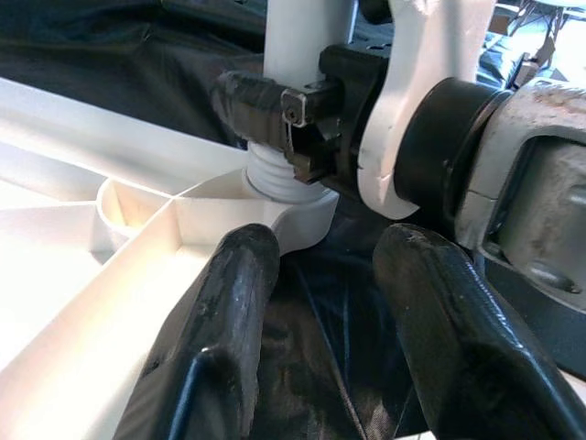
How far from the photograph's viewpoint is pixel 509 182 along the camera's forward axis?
9.0 centimetres

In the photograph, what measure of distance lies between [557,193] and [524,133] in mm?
15

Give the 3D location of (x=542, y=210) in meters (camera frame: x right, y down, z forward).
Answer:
(0.057, -0.002, 0.086)

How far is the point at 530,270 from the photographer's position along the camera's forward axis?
0.091 meters

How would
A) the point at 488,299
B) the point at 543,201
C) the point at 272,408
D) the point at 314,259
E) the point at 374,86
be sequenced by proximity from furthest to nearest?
the point at 314,259 > the point at 272,408 > the point at 374,86 > the point at 543,201 > the point at 488,299

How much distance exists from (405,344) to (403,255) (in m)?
0.020

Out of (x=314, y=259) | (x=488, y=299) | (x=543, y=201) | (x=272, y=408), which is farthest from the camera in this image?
(x=314, y=259)

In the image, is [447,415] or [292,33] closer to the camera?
[447,415]

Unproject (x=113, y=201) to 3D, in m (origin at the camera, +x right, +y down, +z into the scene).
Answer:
(-0.091, -0.009, 0.184)

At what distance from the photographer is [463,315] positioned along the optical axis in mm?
61

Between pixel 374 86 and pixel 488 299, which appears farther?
pixel 374 86

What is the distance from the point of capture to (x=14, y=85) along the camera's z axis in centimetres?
24.0

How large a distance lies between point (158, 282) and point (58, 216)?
6.1 cm

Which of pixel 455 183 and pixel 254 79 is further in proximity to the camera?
pixel 254 79

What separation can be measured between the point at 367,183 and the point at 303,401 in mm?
97

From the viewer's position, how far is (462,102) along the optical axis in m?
0.100

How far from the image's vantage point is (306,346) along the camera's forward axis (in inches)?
6.69

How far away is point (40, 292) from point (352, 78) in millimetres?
160

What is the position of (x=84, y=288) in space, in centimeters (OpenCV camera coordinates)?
(-7.7, 2.5, 13.4)

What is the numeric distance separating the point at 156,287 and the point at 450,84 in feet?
0.458

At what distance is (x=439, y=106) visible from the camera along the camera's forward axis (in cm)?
10.3

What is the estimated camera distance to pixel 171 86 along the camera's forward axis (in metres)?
0.313

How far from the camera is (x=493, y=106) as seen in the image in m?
0.096
